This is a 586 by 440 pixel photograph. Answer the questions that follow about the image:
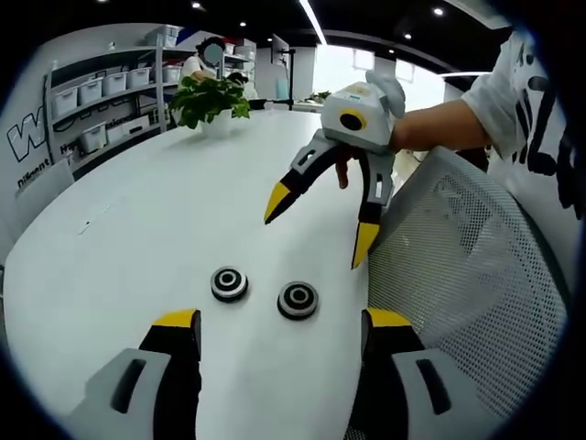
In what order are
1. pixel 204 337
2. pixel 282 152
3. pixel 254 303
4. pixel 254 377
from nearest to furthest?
pixel 254 377, pixel 204 337, pixel 254 303, pixel 282 152

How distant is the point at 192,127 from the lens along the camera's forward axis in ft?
2.264

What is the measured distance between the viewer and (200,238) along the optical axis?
278mm

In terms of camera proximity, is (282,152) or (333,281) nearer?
(333,281)

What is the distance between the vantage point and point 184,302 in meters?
0.193

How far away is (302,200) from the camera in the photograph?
37.6 centimetres

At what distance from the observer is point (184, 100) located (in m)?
0.583

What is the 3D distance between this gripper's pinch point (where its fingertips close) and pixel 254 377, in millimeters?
96

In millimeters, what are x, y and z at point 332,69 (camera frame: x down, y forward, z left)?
(-4135, 3907, -1185)

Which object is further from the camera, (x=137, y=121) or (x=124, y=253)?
(x=137, y=121)

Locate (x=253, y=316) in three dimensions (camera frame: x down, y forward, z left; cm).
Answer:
(10.1, 19.0, 3.9)

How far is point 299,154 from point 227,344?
22.6cm

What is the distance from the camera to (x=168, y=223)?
301 millimetres

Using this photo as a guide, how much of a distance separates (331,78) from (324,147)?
5.523 m

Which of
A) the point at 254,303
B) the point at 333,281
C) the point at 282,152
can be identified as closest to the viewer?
the point at 254,303

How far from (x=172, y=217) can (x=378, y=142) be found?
346 mm

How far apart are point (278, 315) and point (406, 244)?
0.202 m

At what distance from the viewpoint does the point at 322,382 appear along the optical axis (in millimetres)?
135

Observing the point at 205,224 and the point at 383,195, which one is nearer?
the point at 383,195

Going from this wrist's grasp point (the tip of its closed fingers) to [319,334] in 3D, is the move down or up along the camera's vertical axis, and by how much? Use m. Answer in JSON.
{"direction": "down", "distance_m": 0.058}

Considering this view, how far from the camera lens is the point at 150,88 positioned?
1434 mm

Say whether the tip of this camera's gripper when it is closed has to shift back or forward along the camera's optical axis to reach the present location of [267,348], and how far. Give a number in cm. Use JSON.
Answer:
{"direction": "forward", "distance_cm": 4.7}

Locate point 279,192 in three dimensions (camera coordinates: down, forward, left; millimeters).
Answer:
(-35, 219, 10)

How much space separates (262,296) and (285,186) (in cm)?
12.9

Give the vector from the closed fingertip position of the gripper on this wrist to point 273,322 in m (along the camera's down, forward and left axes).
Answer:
(0.047, 0.072, 0.020)

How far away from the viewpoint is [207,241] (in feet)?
0.902

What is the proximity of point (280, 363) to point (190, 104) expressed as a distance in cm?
86.6
